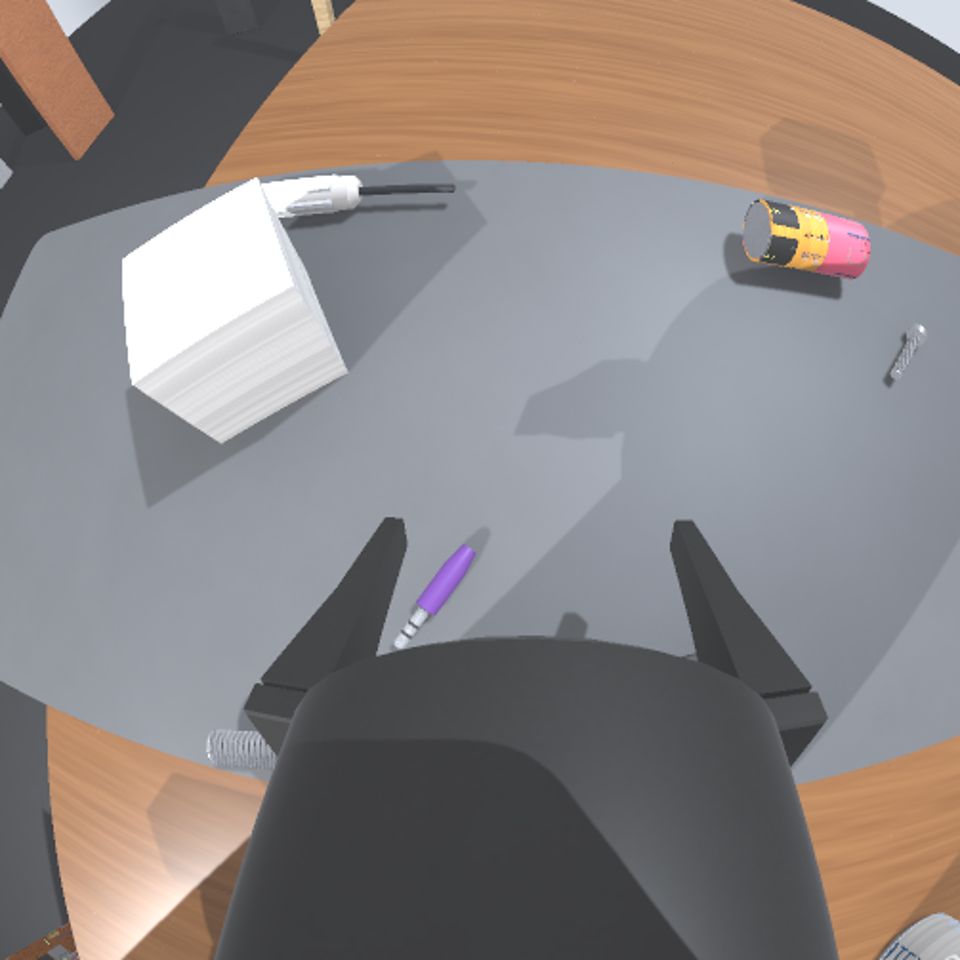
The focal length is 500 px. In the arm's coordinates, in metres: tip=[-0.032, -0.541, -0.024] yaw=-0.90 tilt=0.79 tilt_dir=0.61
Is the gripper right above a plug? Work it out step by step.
Plug: at (438, 592)
Where the gripper would land, going straight down: (531, 550)
Offset right in the picture ≈ -0.026 m
Offset up in the picture ≈ -0.014 m
Picture right, in the arm's axes = (cos(yaw), sin(yaw)) = (cos(-0.90), sin(-0.90)) = (0.622, -0.783)
Picture up, in the arm's axes = (-sin(yaw), cos(yaw)) = (0.783, 0.622)
Move = offset right × picture right + offset up × picture up = -0.026 × (0.622, -0.783) + (-0.014) × (0.783, 0.622) = (-0.027, 0.012) m
Target = tip + move = (-0.032, -0.541) + (-0.027, 0.012) = (-0.059, -0.529) m
Length of the move = √((-0.027)² + 0.012²) = 0.030 m
Lined up (within 0.02 m)? 0.030 ≥ 0.02, so no
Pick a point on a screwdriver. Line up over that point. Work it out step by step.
Screwdriver: at (333, 193)
Where the gripper would land, going straight down: (531, 550)
Offset right in the picture ≈ -0.081 m
Offset up in the picture ≈ 0.131 m
Picture right, in the arm's axes = (cos(yaw), sin(yaw)) = (cos(-0.90), sin(-0.90)) = (0.622, -0.783)
Picture up, in the arm's axes = (-sin(yaw), cos(yaw)) = (0.783, 0.622)
Move = offset right × picture right + offset up × picture up = -0.081 × (0.622, -0.783) + 0.131 × (0.783, 0.622) = (0.052, 0.145) m
Target = tip + move = (-0.032, -0.541) + (0.052, 0.145) = (0.020, -0.396) m
Length of the move = √(0.052² + 0.145²) = 0.154 m
Lined up before the move (within 0.02 m)? 0.154 ≥ 0.02, so no
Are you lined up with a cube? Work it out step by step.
Cube: at (226, 317)
Where the gripper would land, going straight down: (531, 550)
Offset right in the picture ≈ -0.080 m
Offset up in the picture ≈ 0.048 m
Picture right, in the arm's axes = (cos(yaw), sin(yaw)) = (cos(-0.90), sin(-0.90)) = (0.622, -0.783)
Picture up, in the arm's axes = (-sin(yaw), cos(yaw)) = (0.783, 0.622)
Move = offset right × picture right + offset up × picture up = -0.080 × (0.622, -0.783) + 0.048 × (0.783, 0.622) = (-0.012, 0.092) m
Target = tip + move = (-0.032, -0.541) + (-0.012, 0.092) = (-0.044, -0.449) m
Length of the move = √((-0.012)² + 0.092²) = 0.093 m
Lined up (within 0.02 m)? 0.093 ≥ 0.02, so no
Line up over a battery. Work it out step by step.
Battery: at (804, 239)
Where the gripper would land, going straight down: (531, 550)
Offset right in the picture ≈ 0.101 m
Offset up in the picture ≈ 0.113 m
Picture right, in the arm's axes = (cos(yaw), sin(yaw)) = (cos(-0.90), sin(-0.90)) = (0.622, -0.783)
Picture up, in the arm's axes = (-sin(yaw), cos(yaw)) = (0.783, 0.622)
Move = offset right × picture right + offset up × picture up = 0.101 × (0.622, -0.783) + 0.113 × (0.783, 0.622) = (0.151, -0.009) m
Target = tip + move = (-0.032, -0.541) + (0.151, -0.009) = (0.119, -0.550) m
Length of the move = √(0.151² + (-0.009)²) = 0.151 m
Lined up before the move (within 0.02 m)? 0.151 ≥ 0.02, so no
